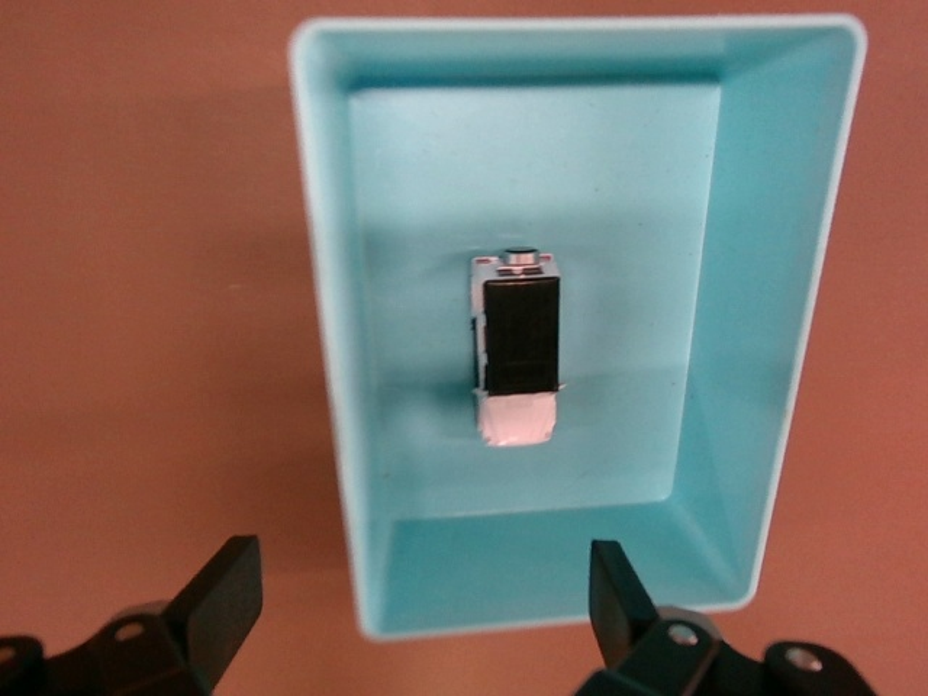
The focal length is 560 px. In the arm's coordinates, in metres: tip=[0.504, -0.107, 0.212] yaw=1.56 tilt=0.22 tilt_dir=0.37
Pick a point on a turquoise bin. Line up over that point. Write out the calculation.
Turquoise bin: pixel (664, 152)
Going straight down, the gripper lands at: (420, 338)
Error right in the picture ≈ 0.152 m
Error up in the picture ≈ 0.115 m
Picture right, in the arm's axes = (cos(yaw), sin(yaw)) = (cos(1.56), sin(1.56)) = (0.011, 1.000)
Picture up, in the arm's axes = (-sin(yaw), cos(yaw)) = (-1.000, 0.011)
Move = error right × picture right + error up × picture up = 0.152 × (0.011, 1.000) + 0.115 × (-1.000, 0.011) = (-0.113, 0.153) m
Goal = tip + move = (0.504, -0.107) + (-0.113, 0.153) = (0.391, 0.046) m
Distance to move = √((-0.113)² + 0.153²) = 0.190 m
Lined up already (within 0.02 m)? 0.190 ≥ 0.02, so no
